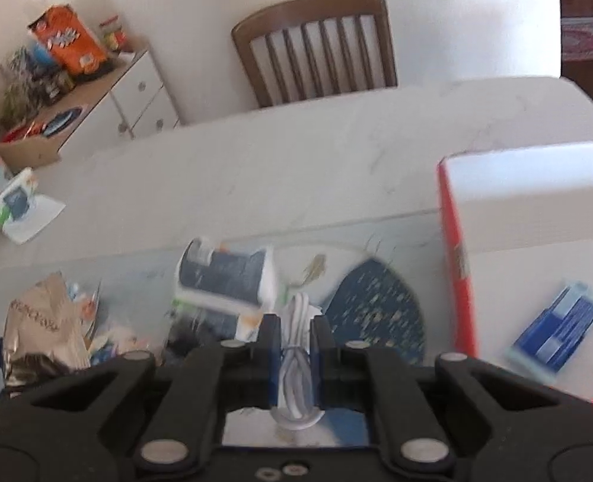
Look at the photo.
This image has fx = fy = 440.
is the cluttered side cabinet at (69,94) behind the red box at (454,243) depth-wise
(Y/N)
Y
Is the surface at (496,152) farther from the camera than the surface at (393,274), or is it the other way around?
the surface at (393,274)
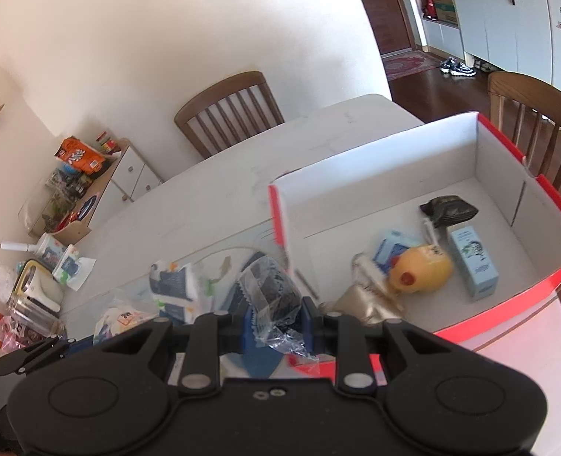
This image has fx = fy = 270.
is the crinkly dark-filled wrapper at (272,292) behind the surface at (297,176) depth-wise
(Y/N)
N
Is the surface at (247,431) farther from the camera than the surface at (300,273), or is it the other way around?
the surface at (300,273)
